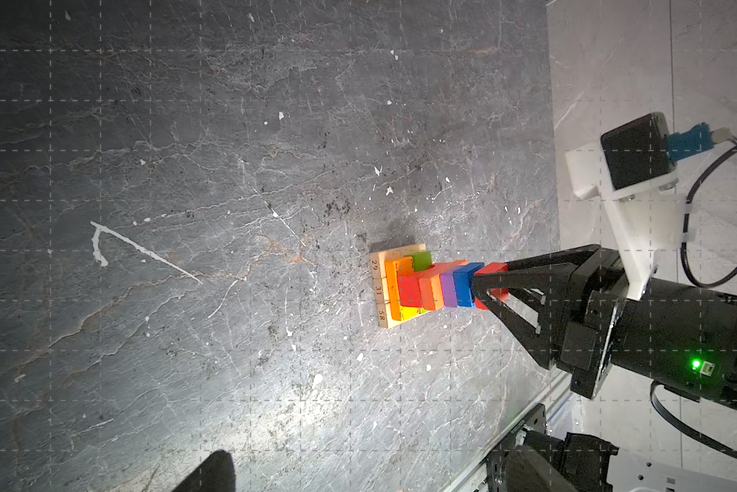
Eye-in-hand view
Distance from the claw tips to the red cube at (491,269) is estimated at 8 inches.
